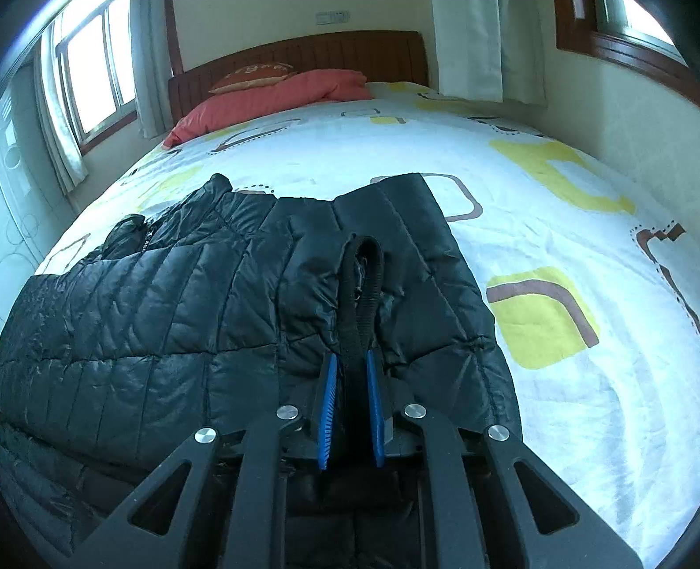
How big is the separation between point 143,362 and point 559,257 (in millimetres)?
315

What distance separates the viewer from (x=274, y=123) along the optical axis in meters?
0.66

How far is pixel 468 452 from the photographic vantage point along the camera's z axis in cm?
5.8

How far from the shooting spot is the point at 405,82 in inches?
41.13

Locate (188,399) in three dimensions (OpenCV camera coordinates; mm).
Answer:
(-79, 55, 106)

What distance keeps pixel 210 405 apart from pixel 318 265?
0.319ft

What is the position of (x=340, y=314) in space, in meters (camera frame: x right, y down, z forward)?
(-0.005, 0.015, 0.130)

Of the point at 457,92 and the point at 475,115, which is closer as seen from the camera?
the point at 457,92

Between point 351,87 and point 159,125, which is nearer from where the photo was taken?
point 351,87

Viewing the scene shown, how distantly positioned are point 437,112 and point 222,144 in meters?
0.58

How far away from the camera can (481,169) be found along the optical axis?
31.6 cm

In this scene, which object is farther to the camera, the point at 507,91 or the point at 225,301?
the point at 507,91

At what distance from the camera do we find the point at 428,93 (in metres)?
0.90

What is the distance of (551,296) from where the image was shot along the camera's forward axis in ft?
0.51

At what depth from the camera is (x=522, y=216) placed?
0.23 metres

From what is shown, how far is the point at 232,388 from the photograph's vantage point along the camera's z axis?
113 millimetres

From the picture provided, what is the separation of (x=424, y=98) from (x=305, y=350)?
3.320 ft

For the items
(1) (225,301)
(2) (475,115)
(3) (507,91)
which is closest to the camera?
(1) (225,301)

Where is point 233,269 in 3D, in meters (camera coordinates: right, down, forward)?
(-0.080, -0.011, 0.174)

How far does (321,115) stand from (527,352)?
2.440 feet

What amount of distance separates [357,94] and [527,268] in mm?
950

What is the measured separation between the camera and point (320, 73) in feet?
2.78

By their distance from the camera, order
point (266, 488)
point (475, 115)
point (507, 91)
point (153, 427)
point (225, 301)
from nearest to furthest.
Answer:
point (266, 488)
point (153, 427)
point (225, 301)
point (507, 91)
point (475, 115)
